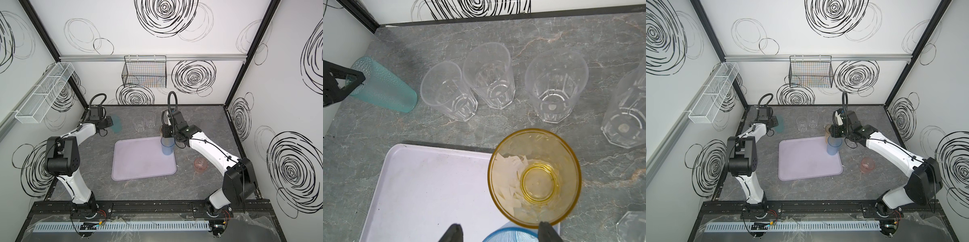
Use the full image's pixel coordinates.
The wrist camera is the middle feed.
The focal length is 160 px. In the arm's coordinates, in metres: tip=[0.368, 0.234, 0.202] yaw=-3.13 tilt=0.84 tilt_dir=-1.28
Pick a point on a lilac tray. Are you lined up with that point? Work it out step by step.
Lilac tray: pixel (423, 195)
Going straight down, the gripper lands at: (514, 220)
Offset right in the image ≈ -0.216 m
Offset up in the image ≈ 0.023 m
Image right, in the arm's axes = (cos(yaw), sin(yaw)) = (cos(-3.13), sin(-3.13)) = (-1.000, -0.012)
Image up, in the arm's axes = (-sin(yaw), cos(yaw)) = (0.012, -1.000)
Move = offset right × image right + offset up × image up = -0.216 × (-1.000, -0.012) + 0.023 × (0.012, -1.000) = (0.216, -0.020) m
New position = tip + move = (0.368, 0.234) + (0.216, -0.020) = (0.584, 0.214) m
Length of the move = √(0.216² + (-0.020)²) = 0.217 m
Lined up (within 0.02 m)? 0.217 ≥ 0.02, so no
